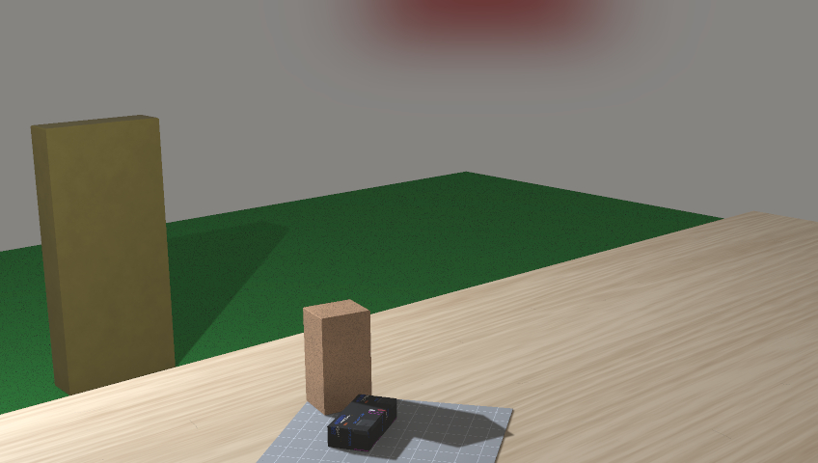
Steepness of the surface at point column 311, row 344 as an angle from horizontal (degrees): 90
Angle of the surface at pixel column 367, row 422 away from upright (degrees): 89
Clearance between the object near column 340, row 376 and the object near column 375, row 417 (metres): 0.013
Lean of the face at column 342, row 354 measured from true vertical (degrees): 0
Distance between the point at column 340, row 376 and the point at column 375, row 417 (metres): 0.079
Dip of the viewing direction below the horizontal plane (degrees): 13
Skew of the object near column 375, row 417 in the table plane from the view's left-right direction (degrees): 72
